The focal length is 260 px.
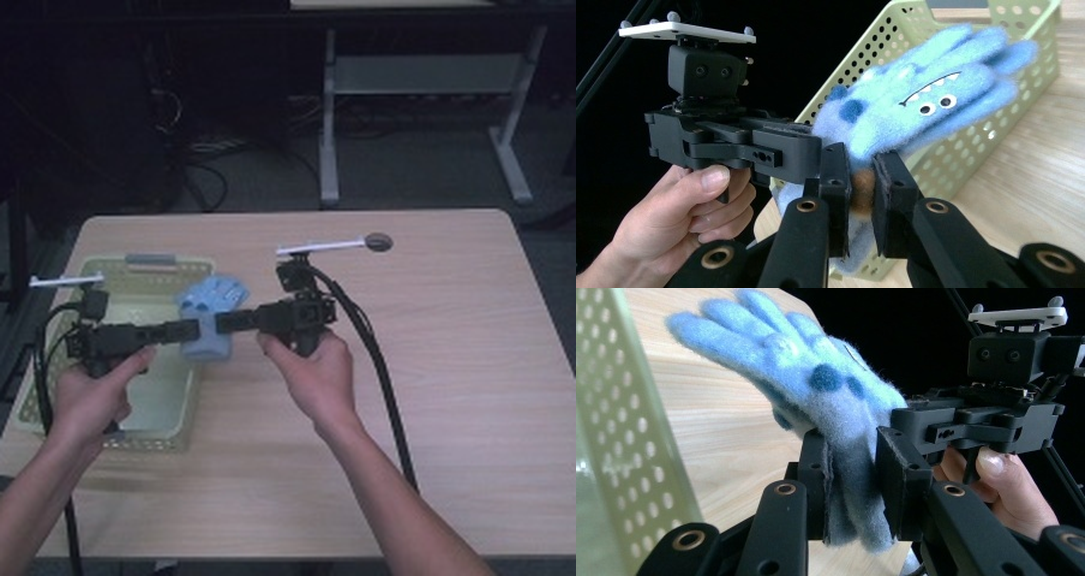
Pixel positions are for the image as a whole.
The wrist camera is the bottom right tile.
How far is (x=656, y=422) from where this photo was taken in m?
0.14

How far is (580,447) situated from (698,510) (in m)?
0.11

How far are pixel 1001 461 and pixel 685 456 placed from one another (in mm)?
244

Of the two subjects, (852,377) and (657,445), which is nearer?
(852,377)

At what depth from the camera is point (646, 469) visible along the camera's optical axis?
0.15 meters

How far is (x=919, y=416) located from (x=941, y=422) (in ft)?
0.07

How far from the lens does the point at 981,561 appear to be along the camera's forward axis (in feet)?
0.13

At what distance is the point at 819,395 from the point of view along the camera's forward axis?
8.6 cm

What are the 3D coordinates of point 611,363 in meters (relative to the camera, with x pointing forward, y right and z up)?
(0.159, -0.135, 0.043)

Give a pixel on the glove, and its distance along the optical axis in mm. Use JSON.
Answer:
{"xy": [816, 385], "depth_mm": 87}

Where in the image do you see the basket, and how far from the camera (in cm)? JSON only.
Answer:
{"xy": [614, 437], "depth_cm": 16.1}

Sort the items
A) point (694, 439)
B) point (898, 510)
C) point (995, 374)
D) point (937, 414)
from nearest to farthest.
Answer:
point (898, 510) → point (937, 414) → point (995, 374) → point (694, 439)

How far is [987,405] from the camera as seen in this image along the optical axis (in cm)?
17.5

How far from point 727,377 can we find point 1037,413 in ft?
0.99

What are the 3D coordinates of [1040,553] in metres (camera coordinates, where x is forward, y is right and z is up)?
(0.048, 0.039, -0.023)

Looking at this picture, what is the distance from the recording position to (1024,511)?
18.2cm

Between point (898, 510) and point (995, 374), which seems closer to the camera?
point (898, 510)

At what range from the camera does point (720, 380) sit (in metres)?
0.30

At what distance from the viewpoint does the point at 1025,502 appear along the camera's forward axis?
0.585 feet
